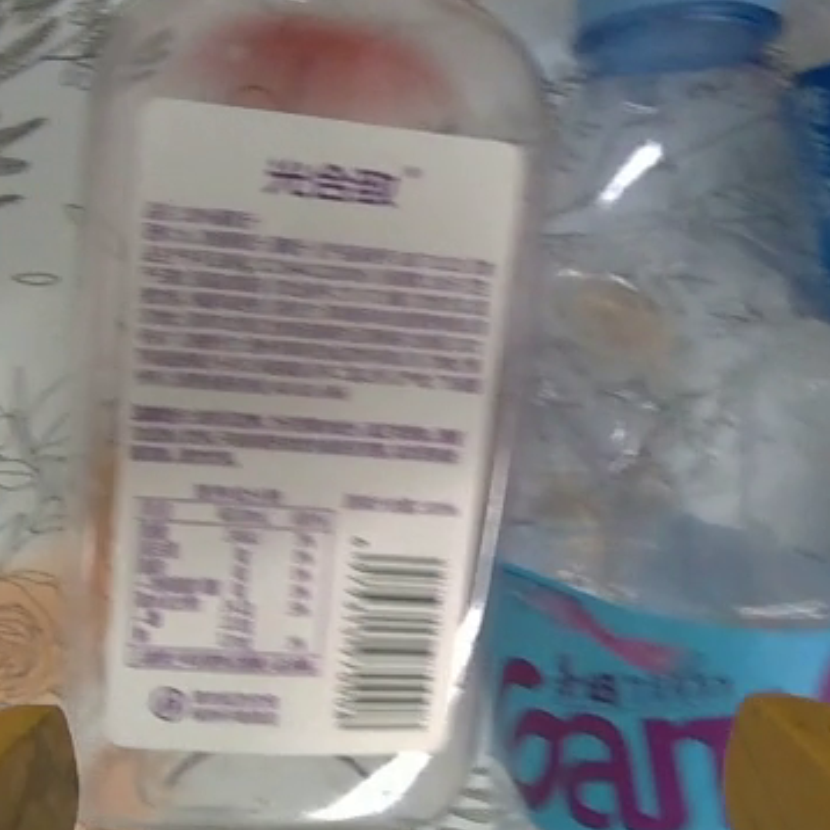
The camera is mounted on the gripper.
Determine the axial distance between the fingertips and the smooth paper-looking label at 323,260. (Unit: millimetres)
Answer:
52 mm
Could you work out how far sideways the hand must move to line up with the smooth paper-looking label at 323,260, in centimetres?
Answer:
Left: 1.0 cm
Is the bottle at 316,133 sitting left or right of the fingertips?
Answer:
Left
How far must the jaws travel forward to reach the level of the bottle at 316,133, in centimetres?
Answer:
5.5 cm
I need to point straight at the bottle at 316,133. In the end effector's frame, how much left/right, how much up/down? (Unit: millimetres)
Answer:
Left: 11 mm, then up: 52 mm
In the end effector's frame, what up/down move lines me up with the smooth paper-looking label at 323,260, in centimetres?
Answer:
Up: 3.6 cm
